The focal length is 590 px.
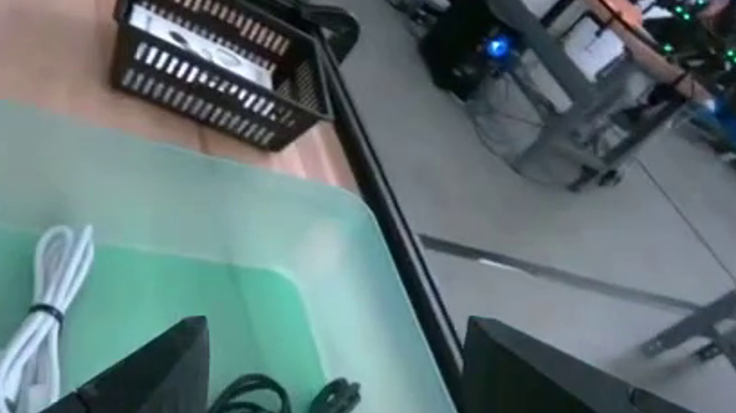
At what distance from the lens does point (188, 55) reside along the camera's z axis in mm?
362

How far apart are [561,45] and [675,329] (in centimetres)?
147.5

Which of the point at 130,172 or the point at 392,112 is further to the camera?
the point at 392,112

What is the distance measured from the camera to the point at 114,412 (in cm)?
6.6

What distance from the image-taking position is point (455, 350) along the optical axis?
1.255 feet

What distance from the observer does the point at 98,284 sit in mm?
268

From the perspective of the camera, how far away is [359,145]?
488 mm

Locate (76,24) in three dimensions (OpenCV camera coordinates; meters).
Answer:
(-0.202, -0.127, 0.395)

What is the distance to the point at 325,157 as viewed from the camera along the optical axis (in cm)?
47.2

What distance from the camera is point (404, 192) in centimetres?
243.4

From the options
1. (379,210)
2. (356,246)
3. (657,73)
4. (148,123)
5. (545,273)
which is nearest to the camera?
(356,246)

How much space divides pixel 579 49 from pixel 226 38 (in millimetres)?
3131

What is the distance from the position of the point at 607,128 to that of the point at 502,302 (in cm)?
168.1

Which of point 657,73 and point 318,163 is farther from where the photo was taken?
point 657,73

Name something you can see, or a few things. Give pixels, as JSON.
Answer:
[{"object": "pale cable", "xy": [35, 350]}]

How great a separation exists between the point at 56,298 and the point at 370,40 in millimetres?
3147

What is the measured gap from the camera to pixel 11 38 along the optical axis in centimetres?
34.7

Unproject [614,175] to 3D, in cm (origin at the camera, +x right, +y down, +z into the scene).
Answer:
(155.3, -18.5, 400.7)
